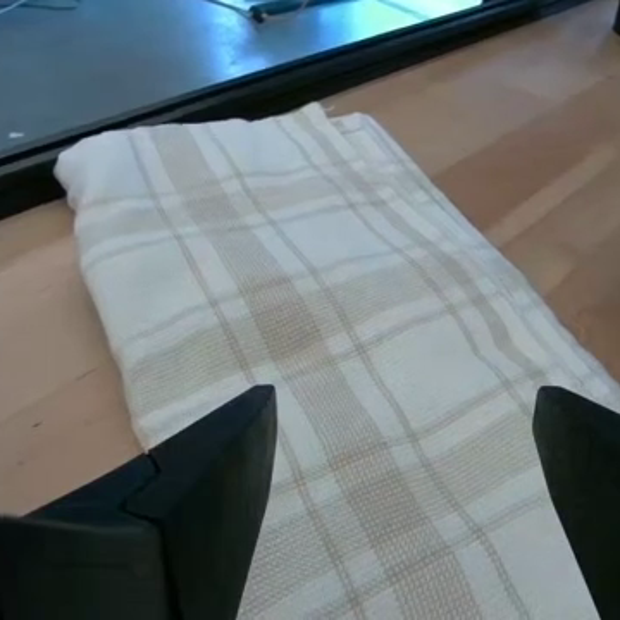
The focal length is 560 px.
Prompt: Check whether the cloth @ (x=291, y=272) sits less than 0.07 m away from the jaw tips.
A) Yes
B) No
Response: B

